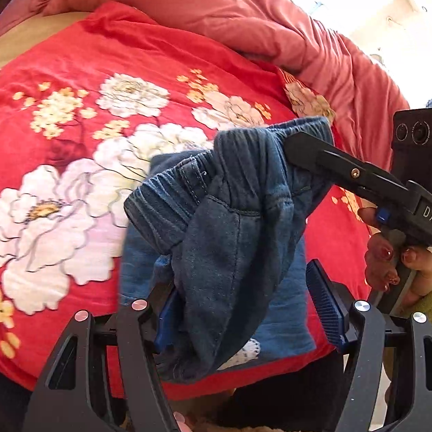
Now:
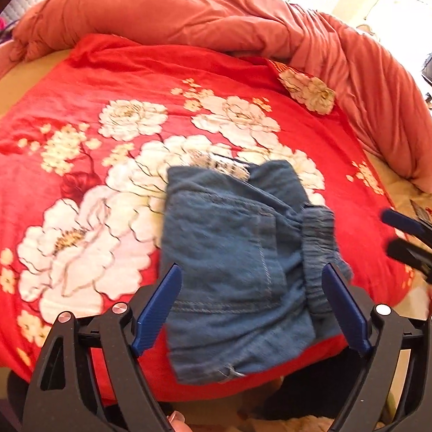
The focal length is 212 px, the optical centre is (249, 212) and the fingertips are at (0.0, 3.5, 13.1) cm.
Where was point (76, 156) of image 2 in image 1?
[68, 122]
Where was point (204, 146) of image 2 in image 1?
[199, 139]
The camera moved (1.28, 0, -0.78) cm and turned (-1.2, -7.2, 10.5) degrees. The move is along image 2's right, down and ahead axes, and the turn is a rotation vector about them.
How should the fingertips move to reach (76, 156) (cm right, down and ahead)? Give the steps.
Same point in image 1: (68, 122)
Lens distortion: too large to triangulate
Estimated depth ≈ 19.5 cm
Right of the camera ≈ -21.8 cm
Down from the camera ≈ -7.0 cm
From the fingertips = (right, down, depth) − fingertips = (-21.8, -7.0, 19.5) − (0.0, 3.5, 13.1) = (-21.8, -10.5, 6.4) cm
Between the fingers? no
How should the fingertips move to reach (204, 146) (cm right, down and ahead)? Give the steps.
Same point in image 1: (199, 139)
Lens distortion: too large to triangulate
Estimated depth ≈ 28.4 cm
Right of the camera ≈ -6.4 cm
Down from the camera ≈ -9.3 cm
From the fingertips = (right, down, depth) − fingertips = (-6.4, -9.3, 28.4) − (0.0, 3.5, 13.1) = (-6.4, -12.8, 15.3) cm
Between the fingers? no
